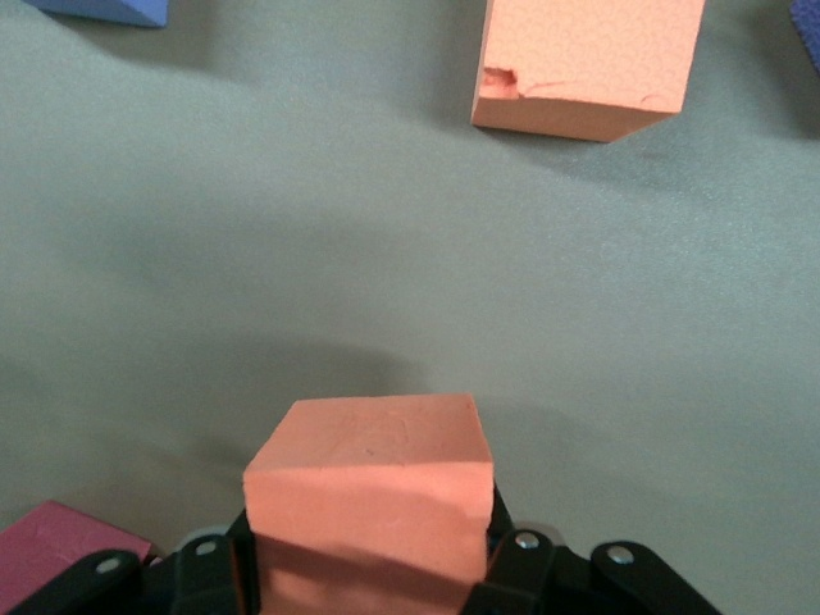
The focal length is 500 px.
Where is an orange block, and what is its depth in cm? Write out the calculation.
Pixel: (579, 69)
Opposite edges: (479, 71), (688, 71)
Span in the image = 688 - 479 = 209 px
Actual span ≈ 5.9 cm
Depth = focal length * actual span / span in the image = 500 * 5.9 / 209 = 14.1 cm
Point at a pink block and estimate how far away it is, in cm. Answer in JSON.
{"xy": [55, 534], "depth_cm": 24.3}
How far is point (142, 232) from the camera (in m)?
0.23
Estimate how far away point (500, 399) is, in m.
0.23
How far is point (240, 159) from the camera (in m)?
0.22
